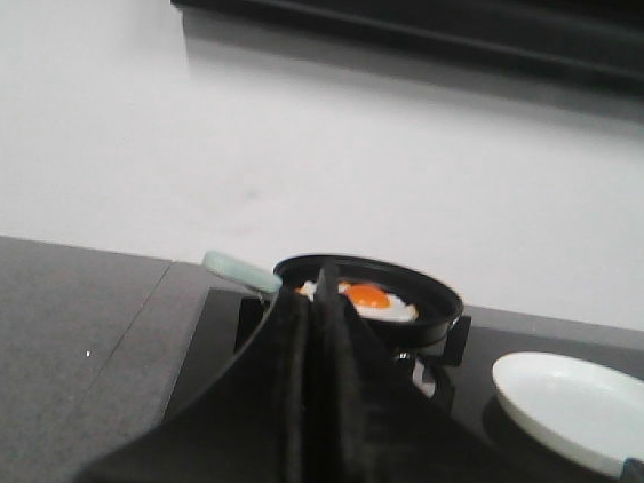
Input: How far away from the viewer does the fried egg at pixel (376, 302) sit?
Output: 487 mm
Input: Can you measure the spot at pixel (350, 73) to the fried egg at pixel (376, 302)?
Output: 347 mm
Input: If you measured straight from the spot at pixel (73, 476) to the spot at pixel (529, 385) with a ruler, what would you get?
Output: 393 mm
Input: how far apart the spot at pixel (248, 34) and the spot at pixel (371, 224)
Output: 295 mm
